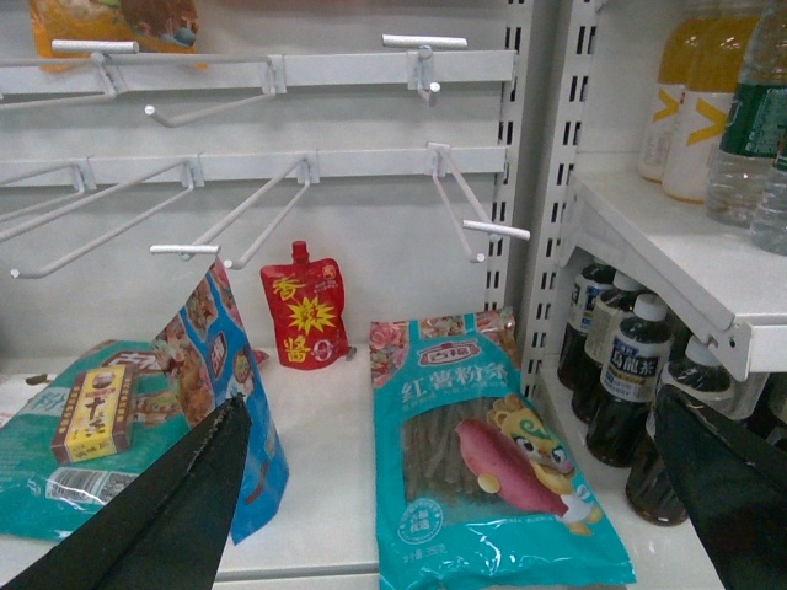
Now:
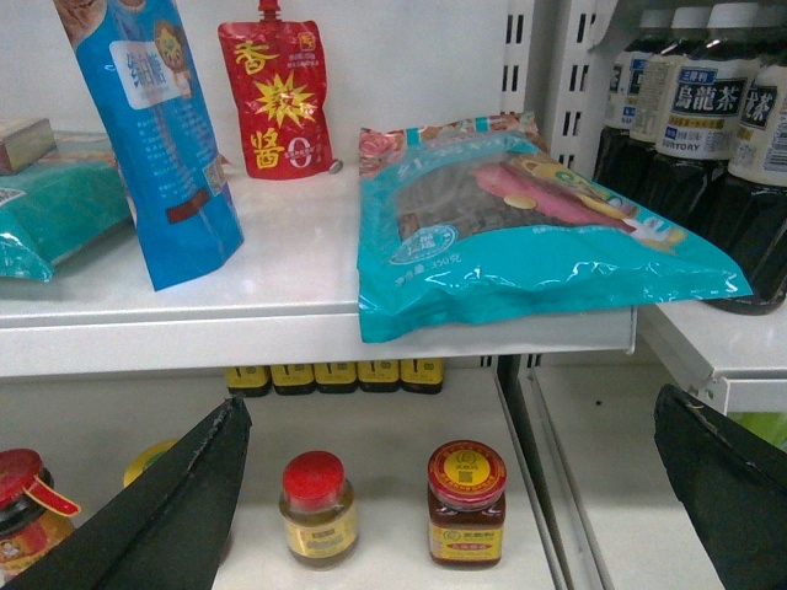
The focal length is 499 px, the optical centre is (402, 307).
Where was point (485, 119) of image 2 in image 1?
[472, 316]
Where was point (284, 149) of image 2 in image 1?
[310, 349]
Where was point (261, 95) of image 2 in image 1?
[292, 313]
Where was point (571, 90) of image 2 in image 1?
[542, 288]
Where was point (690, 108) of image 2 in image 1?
[621, 368]
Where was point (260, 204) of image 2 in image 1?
[295, 412]
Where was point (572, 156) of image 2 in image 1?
[544, 334]
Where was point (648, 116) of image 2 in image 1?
[597, 344]
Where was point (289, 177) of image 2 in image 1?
[314, 368]
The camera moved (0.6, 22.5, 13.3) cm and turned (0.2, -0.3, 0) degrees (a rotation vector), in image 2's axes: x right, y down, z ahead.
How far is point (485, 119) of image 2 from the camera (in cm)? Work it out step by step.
Match in image 1: (472, 316)
Lens distortion: small
Corrected for the turn = (472, 316) rotated by (-0.2, 0.3, 0) degrees = (475, 318)
Parallax in y = 318 - 119 = 199 px
Pixels from centre = 318 - 307 = 11 px
Depth = (focal length · move down - pixels from centre · move ahead) / parallax = (499 · 22.5 - 11 · 13.3) / 199 = (11227.5 - 146.3) / 199 = 11081.2 / 199 = 55.7 cm
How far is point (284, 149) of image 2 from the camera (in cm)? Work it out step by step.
Match in image 1: (310, 349)
Lens distortion: small
Corrected for the turn = (310, 349) rotated by (-0.2, 0.3, 0) degrees = (313, 351)
Parallax in y = 351 - 149 = 202 px
Pixels from centre = 351 - 307 = 44 px
Depth = (focal length · move down - pixels from centre · move ahead) / parallax = (499 · 22.5 - 44 · 13.3) / 202 = (11227.5 - 585.2) / 202 = 10642.3 / 202 = 52.7 cm
